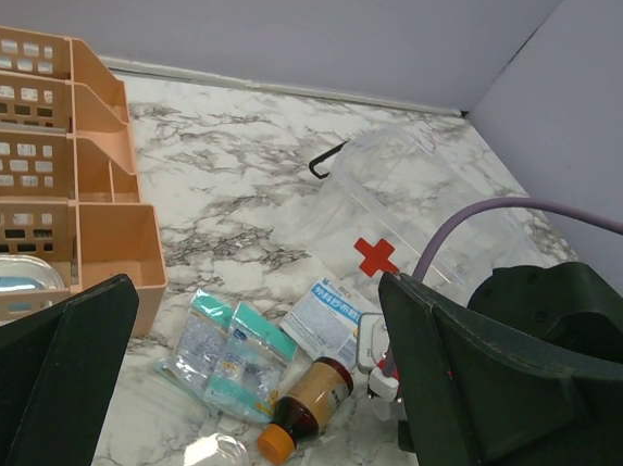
1. How much approach distance remains between the fingertips and the brown bottle seen at (304, 408) (m)?
0.031 metres
2. Which way should I jog the tool to line it up with the red cross seen at (377, 255), left or right?
Right
3. How far is the brown bottle seen at (304, 408) laterally from where the fingertips are (m)?
0.029 metres right
4. How far does the camera sit from the red cross seen at (377, 255) (m)?
0.464 metres
